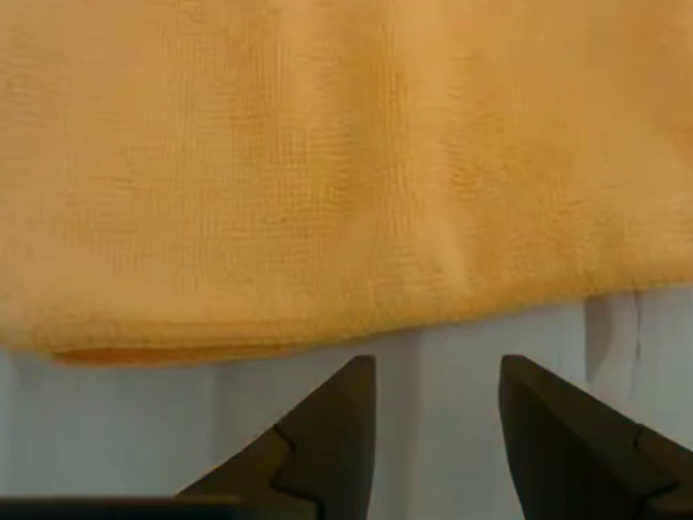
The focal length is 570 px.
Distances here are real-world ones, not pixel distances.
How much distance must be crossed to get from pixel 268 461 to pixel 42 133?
84mm

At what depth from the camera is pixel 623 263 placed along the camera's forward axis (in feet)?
0.397

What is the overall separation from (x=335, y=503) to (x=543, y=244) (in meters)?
0.080

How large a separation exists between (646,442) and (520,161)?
0.241ft

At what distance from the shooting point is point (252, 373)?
13.4cm

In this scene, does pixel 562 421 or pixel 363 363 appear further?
pixel 363 363

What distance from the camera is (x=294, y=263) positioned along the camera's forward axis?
0.119 metres

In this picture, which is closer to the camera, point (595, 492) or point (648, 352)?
point (595, 492)

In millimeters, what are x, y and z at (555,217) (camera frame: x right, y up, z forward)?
(46, 9, 123)

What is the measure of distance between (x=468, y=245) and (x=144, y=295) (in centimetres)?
6.7

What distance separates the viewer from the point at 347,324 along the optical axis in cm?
12.2

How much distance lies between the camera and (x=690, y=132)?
121mm

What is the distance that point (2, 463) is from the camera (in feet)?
0.427

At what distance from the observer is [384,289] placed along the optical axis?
0.120 m

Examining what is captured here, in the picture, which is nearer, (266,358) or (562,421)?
(562,421)

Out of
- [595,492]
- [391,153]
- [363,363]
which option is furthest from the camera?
[391,153]

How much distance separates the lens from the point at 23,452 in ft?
0.429

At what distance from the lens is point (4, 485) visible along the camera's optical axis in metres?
0.129

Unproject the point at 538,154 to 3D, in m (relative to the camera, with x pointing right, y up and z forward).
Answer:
(0.043, 0.024, 0.126)

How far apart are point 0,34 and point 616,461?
0.130m

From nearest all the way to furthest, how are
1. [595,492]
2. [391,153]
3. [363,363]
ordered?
[595,492], [363,363], [391,153]

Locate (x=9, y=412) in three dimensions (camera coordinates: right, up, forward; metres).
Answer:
(-0.075, -0.034, 0.132)

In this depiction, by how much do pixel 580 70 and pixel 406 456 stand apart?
99 mm
